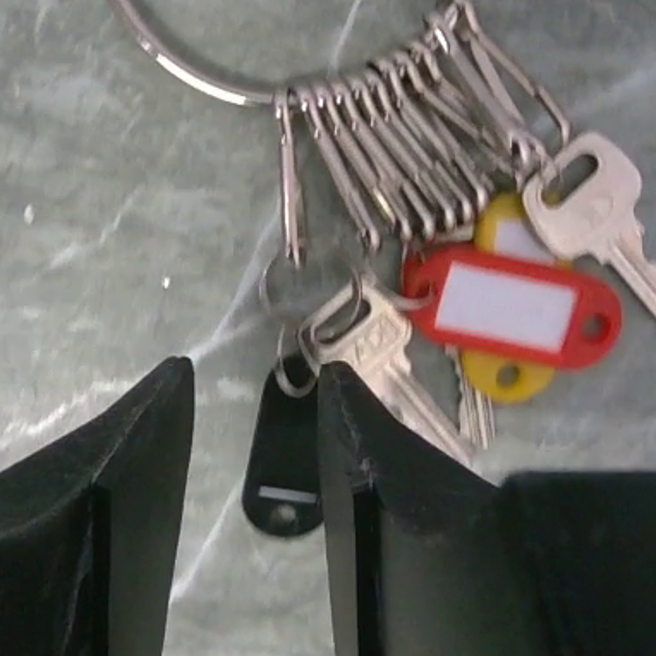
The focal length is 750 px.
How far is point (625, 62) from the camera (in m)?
0.15
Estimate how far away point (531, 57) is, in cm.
15.5
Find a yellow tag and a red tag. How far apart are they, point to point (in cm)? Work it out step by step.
Yellow tag: pixel (510, 380), depth ≈ 17.0 cm
Red tag: pixel (531, 311), depth ≈ 16.2 cm
Difference in the image plane ≈ 1.6 cm
Depth difference = 17.0 − 16.2 = 0.8 cm
Total distance = √(difference in the image plane² + depth difference²) = √(1.6² + 0.8²) = 1.8 cm
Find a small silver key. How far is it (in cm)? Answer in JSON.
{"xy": [583, 225], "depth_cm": 16.2}
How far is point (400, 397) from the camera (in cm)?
17.4
